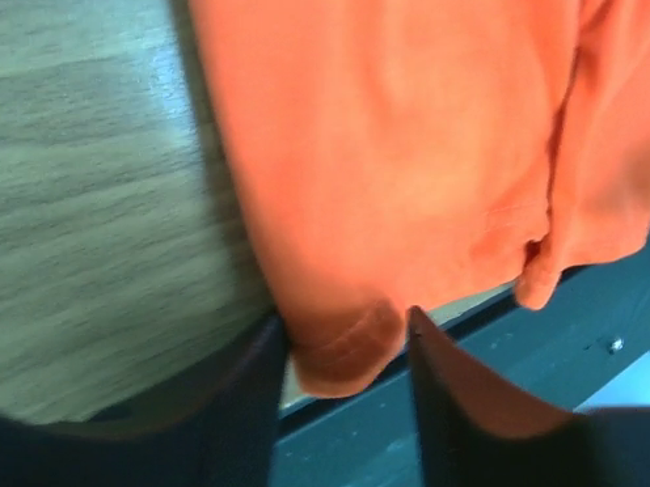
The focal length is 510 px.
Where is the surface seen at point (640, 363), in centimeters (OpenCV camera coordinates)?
(24.5, 9.3, 37.7)

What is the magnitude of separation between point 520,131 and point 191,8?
11.2 centimetres

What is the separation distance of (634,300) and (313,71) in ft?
0.95

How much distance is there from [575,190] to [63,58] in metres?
0.17

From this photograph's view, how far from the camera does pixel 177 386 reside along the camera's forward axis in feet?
0.29

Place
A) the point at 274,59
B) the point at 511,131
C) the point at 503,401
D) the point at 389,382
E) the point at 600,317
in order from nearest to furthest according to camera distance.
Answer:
the point at 503,401, the point at 274,59, the point at 511,131, the point at 389,382, the point at 600,317

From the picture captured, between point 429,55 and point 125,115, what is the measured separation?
8.0 centimetres

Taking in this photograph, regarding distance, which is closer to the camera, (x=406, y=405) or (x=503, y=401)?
(x=503, y=401)

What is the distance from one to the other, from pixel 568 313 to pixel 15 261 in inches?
9.93

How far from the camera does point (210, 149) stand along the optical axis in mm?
119

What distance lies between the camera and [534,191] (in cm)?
18.2

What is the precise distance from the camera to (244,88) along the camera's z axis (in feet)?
0.37

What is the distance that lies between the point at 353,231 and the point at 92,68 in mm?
72

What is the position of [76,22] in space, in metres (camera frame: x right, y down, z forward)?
(-0.044, -0.039, 0.095)

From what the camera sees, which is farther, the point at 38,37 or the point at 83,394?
the point at 83,394

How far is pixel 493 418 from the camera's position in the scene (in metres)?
0.07

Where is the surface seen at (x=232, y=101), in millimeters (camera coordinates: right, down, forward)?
(-20, -30, 112)

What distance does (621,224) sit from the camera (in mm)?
223

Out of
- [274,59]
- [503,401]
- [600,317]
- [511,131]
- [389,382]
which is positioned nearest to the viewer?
[503,401]

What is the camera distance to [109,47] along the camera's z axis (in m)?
0.10

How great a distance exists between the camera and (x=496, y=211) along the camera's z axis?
0.18 m

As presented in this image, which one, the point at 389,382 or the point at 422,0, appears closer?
the point at 422,0

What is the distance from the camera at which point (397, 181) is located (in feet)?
0.49
